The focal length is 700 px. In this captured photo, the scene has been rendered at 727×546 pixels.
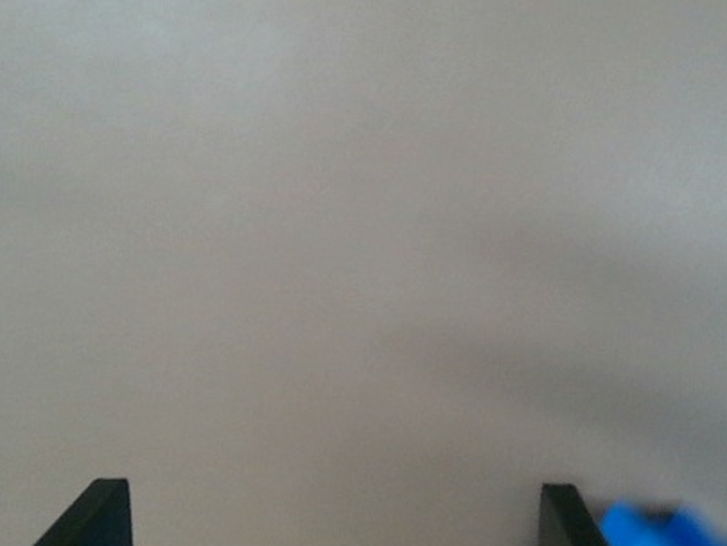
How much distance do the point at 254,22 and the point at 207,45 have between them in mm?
39

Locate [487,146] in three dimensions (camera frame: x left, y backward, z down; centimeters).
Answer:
(-9.6, -53.6, -9.8)

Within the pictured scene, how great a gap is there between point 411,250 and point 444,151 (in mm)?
81

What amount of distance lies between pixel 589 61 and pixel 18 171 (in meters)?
0.448

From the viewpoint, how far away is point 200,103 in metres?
0.532

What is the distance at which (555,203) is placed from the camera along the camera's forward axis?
0.544 m

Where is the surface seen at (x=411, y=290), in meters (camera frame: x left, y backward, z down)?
(-0.039, -0.560, 0.014)

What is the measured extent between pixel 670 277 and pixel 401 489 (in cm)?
28.3

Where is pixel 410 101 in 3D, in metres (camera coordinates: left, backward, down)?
(-0.036, -0.530, -0.131)

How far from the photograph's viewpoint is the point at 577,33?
0.517 meters

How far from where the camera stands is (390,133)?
0.535 meters

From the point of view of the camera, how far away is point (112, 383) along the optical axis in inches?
22.74

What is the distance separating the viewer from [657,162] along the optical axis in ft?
1.760

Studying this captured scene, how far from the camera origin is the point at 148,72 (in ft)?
1.730

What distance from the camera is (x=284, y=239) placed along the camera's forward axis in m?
0.553

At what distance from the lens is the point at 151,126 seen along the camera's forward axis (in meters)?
0.536

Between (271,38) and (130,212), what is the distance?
17.4 cm

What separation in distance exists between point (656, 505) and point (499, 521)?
13.5 centimetres
